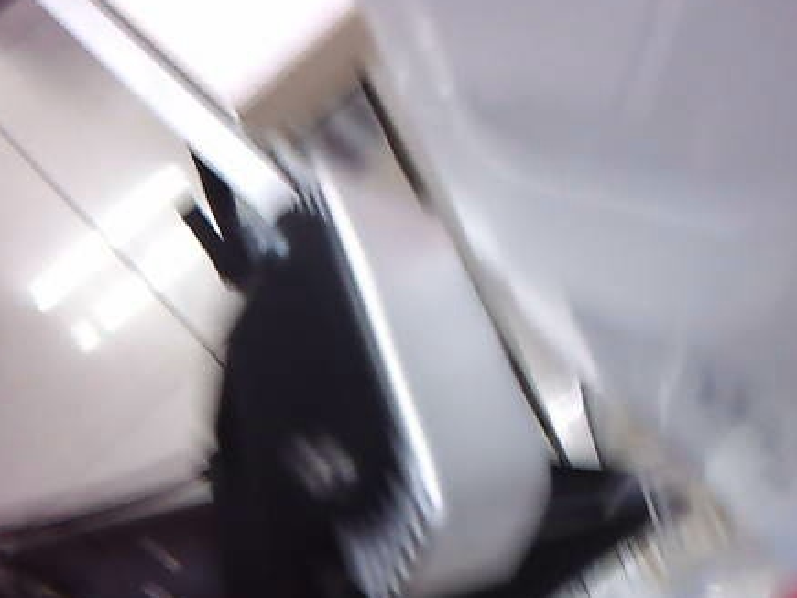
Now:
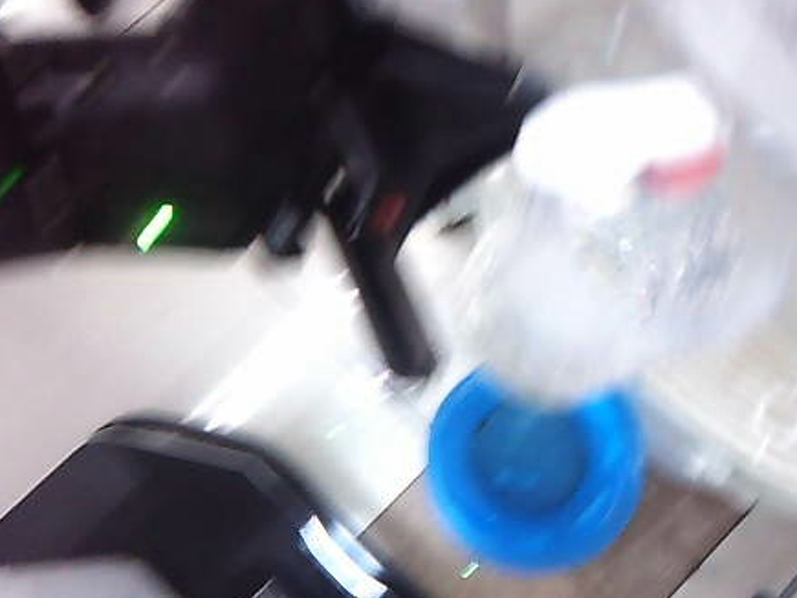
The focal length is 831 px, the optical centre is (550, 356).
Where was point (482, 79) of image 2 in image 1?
[559, 494]
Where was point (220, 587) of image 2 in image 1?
out of view
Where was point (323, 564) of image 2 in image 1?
out of view
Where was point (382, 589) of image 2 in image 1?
out of view
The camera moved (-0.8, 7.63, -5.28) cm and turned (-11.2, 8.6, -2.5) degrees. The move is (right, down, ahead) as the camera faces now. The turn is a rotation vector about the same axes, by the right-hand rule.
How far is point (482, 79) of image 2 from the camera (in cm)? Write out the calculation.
In image 1: (559, 494)
Lens distortion: small
Corrected for the turn = (559, 494) rotated by (11.2, -8.6, 2.5) degrees = (431, 328)
Disparity in y = 328 - 79 = 249 px
Pixels from centre = 328 - 356 = -28 px
Depth = (focal length * move down - pixels from centre * move ahead) / disparity = (831 * 7.63 - (-28) * (-5.28)) / 249 = (6340.53 - 147.84) / 249 = 6192.69 / 249 = 24.9 cm
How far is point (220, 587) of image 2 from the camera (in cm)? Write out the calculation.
In image 1: out of view, so can't triangulate
Depth by eye ~ 82.8 cm
